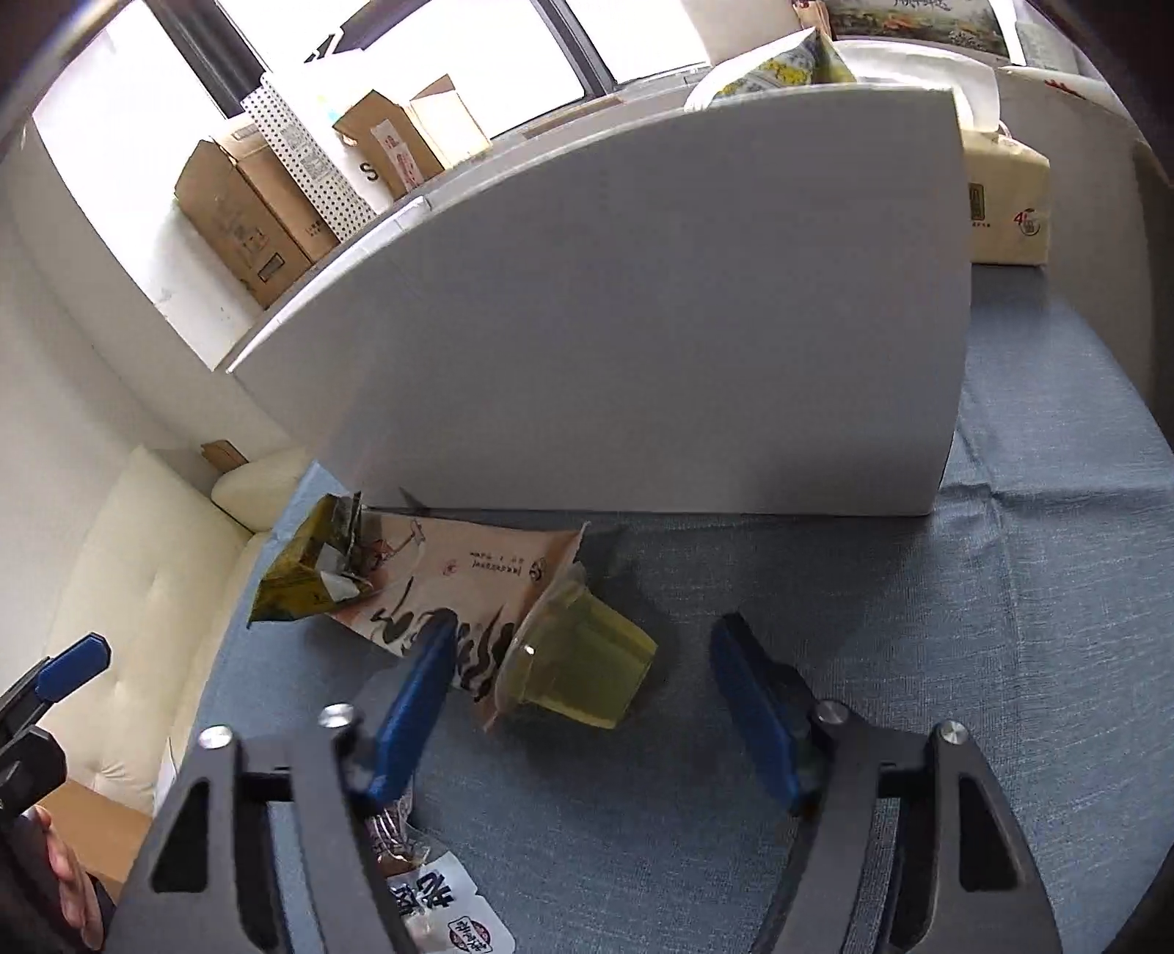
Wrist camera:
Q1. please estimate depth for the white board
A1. 3.1 inches

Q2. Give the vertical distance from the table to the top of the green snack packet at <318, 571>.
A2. 2.1 inches

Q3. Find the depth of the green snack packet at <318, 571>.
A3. 6.0 inches

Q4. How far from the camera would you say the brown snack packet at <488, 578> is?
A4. 5.6 inches

